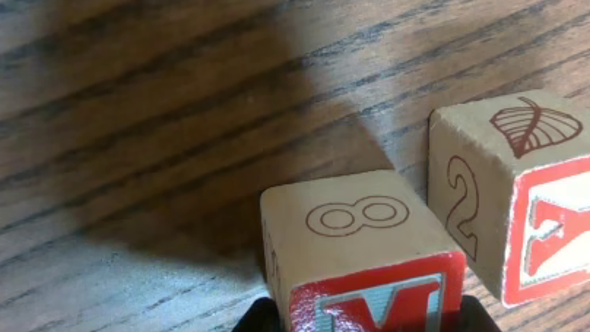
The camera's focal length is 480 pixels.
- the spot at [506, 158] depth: 7.8 centimeters
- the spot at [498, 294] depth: 8.4 centimeters
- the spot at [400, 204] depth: 8.9 centimeters
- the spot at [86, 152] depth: 8.8 centimeters
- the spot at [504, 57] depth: 9.7 centimeters
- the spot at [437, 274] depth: 7.6 centimeters
